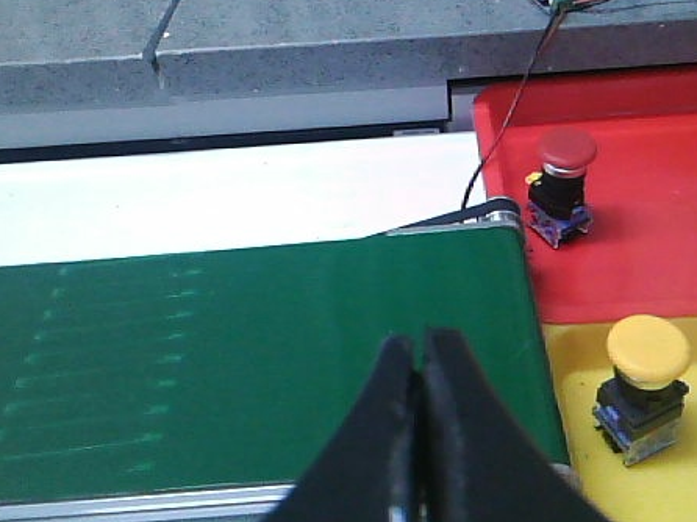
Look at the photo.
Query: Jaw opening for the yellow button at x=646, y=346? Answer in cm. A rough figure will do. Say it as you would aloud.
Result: Four centimetres
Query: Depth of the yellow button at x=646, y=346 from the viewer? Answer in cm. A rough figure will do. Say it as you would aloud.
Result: Thirty-six centimetres
